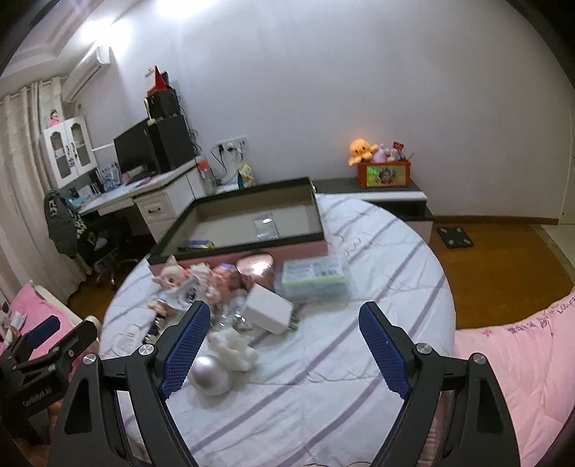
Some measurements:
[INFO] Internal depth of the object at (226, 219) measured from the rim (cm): 5.1
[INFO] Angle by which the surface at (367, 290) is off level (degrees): 0
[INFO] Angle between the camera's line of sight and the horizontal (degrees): 31
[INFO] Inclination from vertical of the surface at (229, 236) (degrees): 90
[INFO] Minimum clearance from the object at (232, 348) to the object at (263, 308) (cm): 2.5
